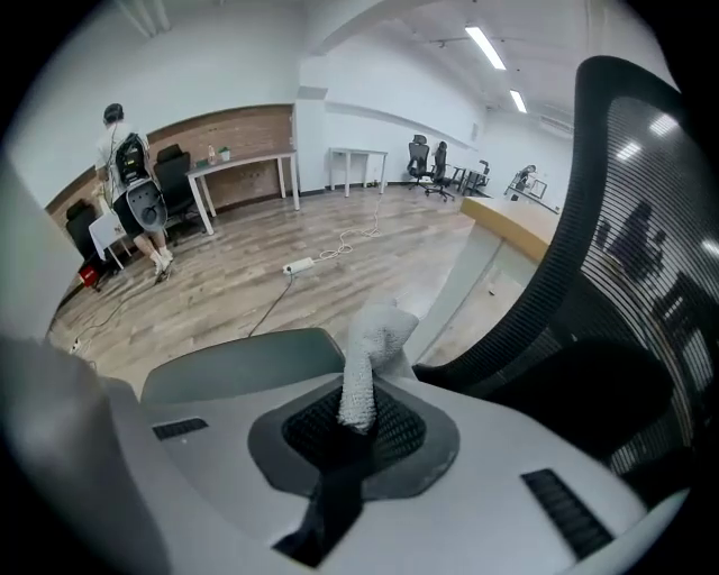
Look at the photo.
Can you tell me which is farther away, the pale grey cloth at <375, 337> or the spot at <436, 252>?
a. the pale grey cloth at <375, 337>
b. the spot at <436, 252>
b. the spot at <436, 252>
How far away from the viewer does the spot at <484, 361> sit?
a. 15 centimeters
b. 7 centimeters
a. 15 centimeters
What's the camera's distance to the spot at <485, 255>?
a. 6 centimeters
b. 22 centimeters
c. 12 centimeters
b. 22 centimeters
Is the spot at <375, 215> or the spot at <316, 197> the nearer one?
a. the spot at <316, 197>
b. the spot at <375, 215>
b. the spot at <375, 215>
